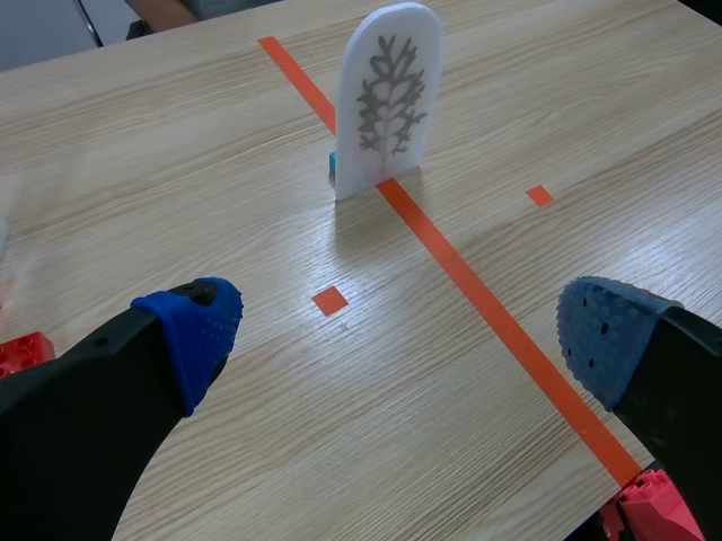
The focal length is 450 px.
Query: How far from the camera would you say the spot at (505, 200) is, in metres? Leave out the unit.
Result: 0.395
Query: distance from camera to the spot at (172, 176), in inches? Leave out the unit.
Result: 15.3
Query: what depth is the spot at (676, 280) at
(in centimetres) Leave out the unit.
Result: 36.2
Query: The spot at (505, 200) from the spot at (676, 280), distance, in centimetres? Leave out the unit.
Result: 15.3
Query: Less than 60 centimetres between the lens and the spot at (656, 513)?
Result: Yep.
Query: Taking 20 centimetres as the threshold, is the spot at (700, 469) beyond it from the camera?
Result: Nope.
